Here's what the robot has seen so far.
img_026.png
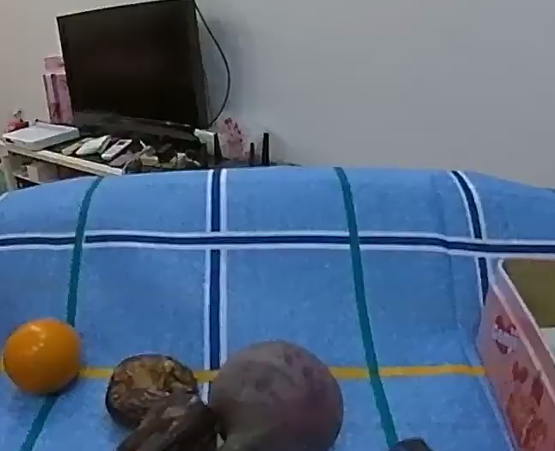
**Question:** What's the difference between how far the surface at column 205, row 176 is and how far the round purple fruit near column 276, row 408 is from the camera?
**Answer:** Relative to the camera, the surface at column 205, row 176 is deeper than the round purple fruit near column 276, row 408 by 153 millimetres.

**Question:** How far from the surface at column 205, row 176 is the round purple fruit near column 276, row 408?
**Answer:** Between the round purple fruit near column 276, row 408 and the surface at column 205, row 176, the distance is 185 millimetres.

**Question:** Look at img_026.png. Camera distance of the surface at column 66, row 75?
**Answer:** The distance between the lens and the surface at column 66, row 75 is 2025 millimetres.

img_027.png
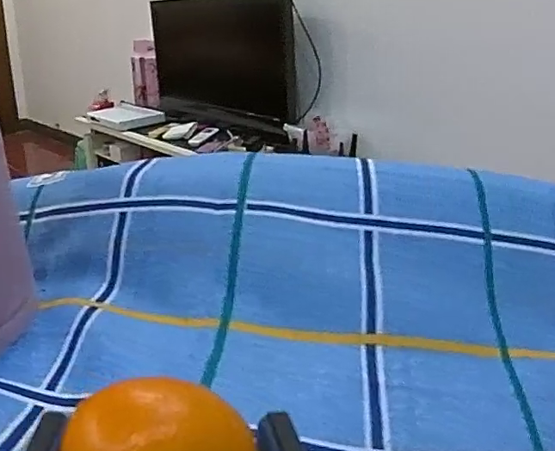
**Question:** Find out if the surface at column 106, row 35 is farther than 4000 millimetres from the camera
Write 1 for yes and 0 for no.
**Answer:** 0

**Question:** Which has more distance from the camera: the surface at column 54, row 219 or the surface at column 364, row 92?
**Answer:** Seen from the camera, of the surface at column 364, row 92 and the surface at column 54, row 219 the further one is the surface at column 364, row 92.

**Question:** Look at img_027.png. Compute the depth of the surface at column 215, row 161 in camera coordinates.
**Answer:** The surface at column 215, row 161 is at a depth of 357 millimetres.

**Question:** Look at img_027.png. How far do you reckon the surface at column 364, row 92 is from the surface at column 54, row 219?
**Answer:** From the surface at column 364, row 92 to the surface at column 54, row 219 it is 1431 millimetres.

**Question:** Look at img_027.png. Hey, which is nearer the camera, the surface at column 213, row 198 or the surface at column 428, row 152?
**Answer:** Weighing the surface at column 213, row 198 against the surface at column 428, row 152 for camera distance, the nearer is the surface at column 213, row 198.

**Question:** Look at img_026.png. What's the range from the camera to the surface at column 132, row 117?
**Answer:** Looking through the camera, the surface at column 132, row 117 is about 1862 millimetres away.

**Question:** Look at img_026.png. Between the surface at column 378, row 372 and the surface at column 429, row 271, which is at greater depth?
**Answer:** As for the surface at column 378, row 372 and the surface at column 429, row 271, the farther away is the surface at column 429, row 271.

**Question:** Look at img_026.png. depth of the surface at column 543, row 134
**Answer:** The surface at column 543, row 134 lies at roughly 1166 millimetres from the camera.

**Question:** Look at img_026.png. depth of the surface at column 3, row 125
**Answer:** The depth at the surface at column 3, row 125 is 2884 millimetres.

